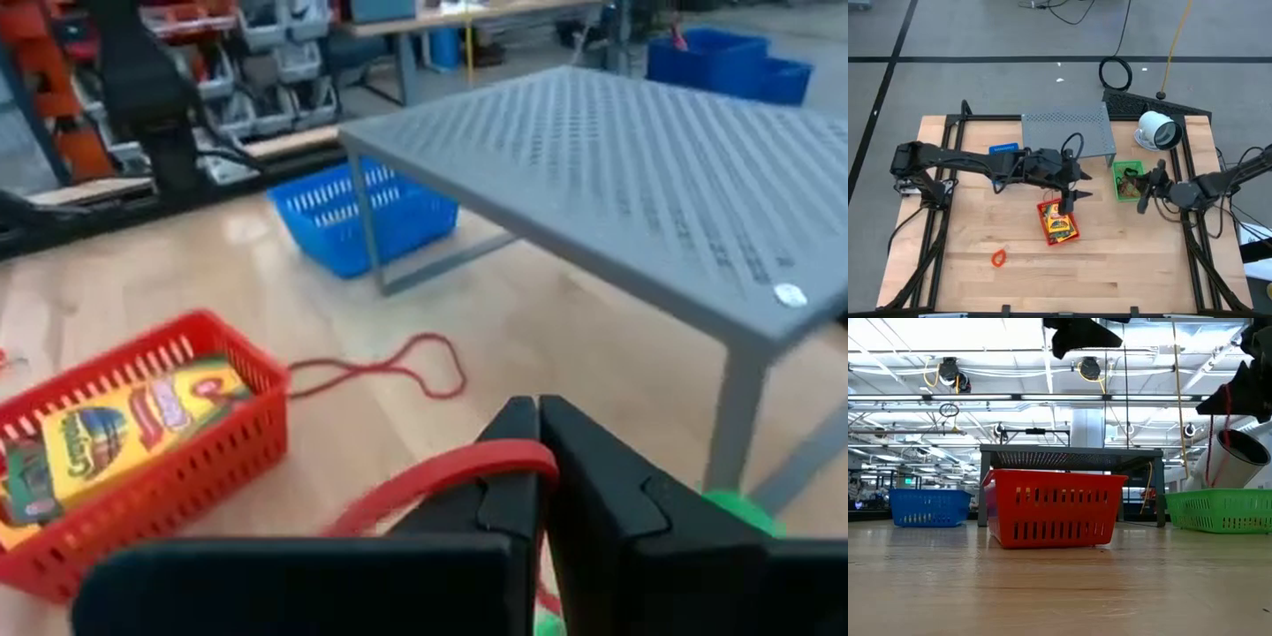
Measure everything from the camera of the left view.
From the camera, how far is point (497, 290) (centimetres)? 46.1 centimetres
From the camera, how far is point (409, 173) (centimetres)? 34.3 centimetres
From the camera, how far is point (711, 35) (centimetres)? 294.6 centimetres
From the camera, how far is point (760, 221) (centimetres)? 22.9 centimetres
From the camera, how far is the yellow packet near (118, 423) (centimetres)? 31.7 centimetres
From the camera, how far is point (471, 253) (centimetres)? 51.0 centimetres
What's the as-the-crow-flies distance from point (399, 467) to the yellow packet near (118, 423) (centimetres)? 15.0 centimetres
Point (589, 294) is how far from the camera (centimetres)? 44.0 centimetres
